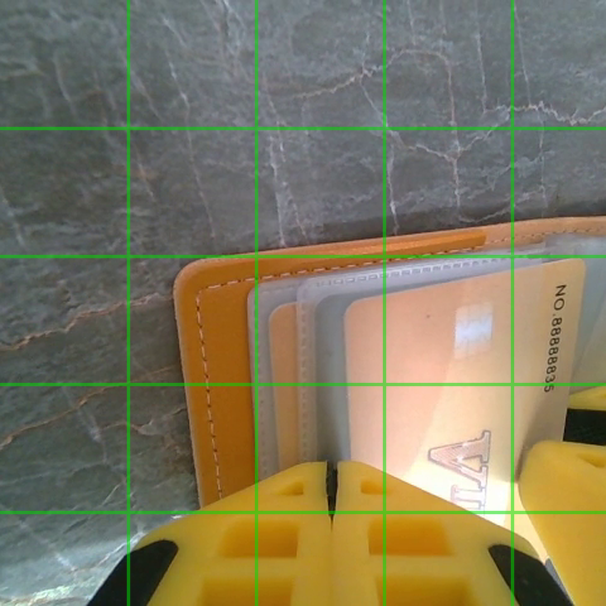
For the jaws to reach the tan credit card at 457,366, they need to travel 1.0 in to the right, 0.8 in up and 0.5 in forward.
